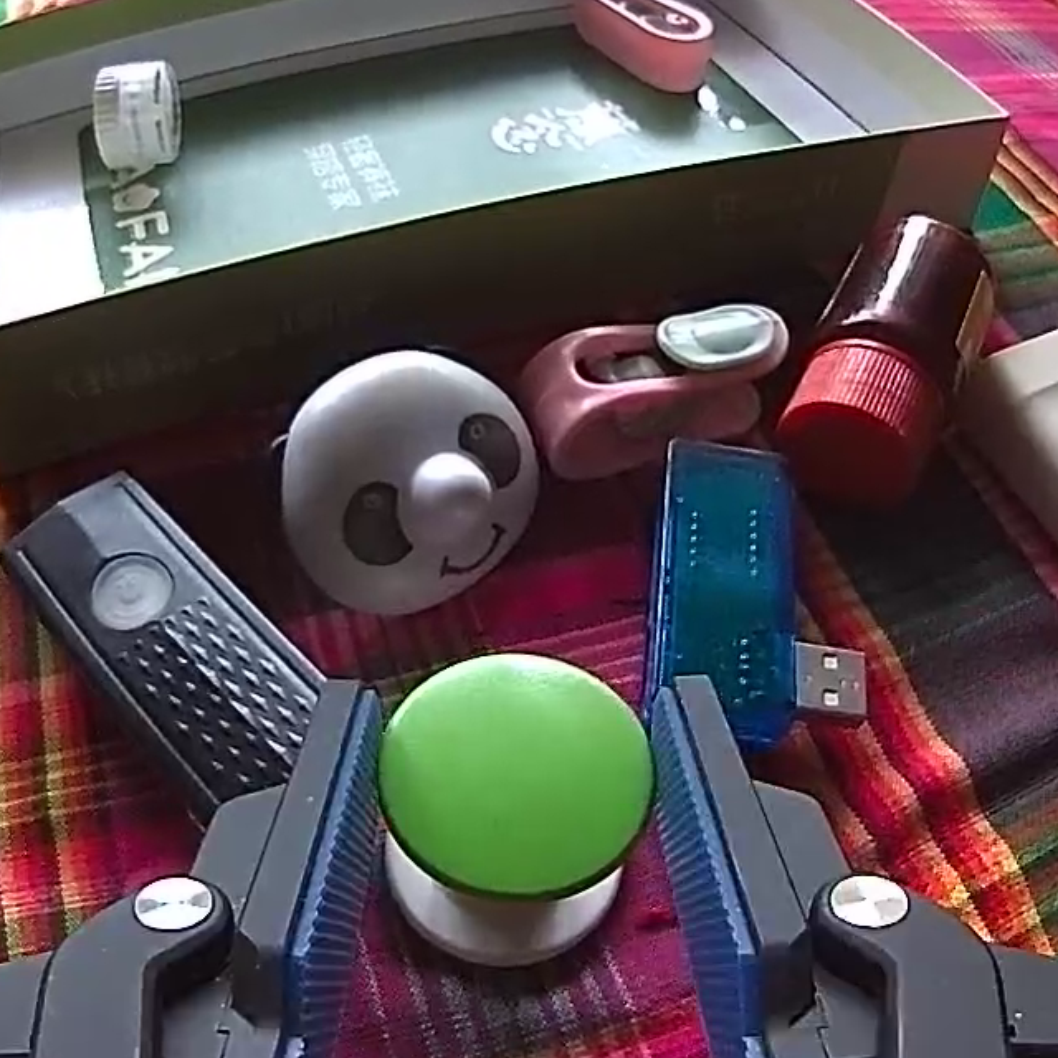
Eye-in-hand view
1. Measuring each object's horizontal distance from the right edge of the image, which is farther, the pink clip or the panda disc?
the panda disc
2. Moving straight at a fixed speed, which of the green-capped knob or the pink clip would take the camera more seconds to touch?
the pink clip
3. If the pink clip and the panda disc traded places, would the pink clip end up to the right or left of the panda disc?
left
4. Which side of the white roll would you tap to send it toward the middle of the picture, left or right?
left
5. Assuming they are the same real size, which would fill less of this camera's frame, the pink clip or the green-capped knob?
the pink clip
6. To get the green-capped knob sliding toward the white roll, which side of it do I hit, right or left, camera view?
right
